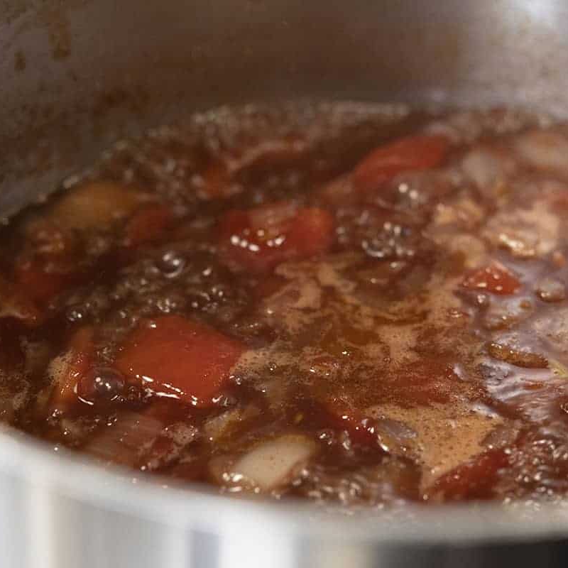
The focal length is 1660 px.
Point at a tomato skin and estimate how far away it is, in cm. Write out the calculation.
Position in the image: (179, 359)
Edges: (120, 351), (233, 366)
Span in pixels = √((233 - 120)² + (366 - 351)²) = 114 px
Real span ≈ 2.7 cm
Distance = focal length × real span / span in pixels = 1660 × 2.7 / 114 = 39.3 cm
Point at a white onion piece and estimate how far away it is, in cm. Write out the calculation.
Position in the image: (274, 461)
Edges: (231, 477), (315, 444)
Span in pixels = √((315 - 231)² + (477 - 444)²) = 90 px
Real span ≈ 2.0 cm
Distance = focal length × real span / span in pixels = 1660 × 2.0 / 90 = 36.9 cm
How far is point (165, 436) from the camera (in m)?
0.372
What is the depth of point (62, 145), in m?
0.470
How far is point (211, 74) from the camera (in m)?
0.490
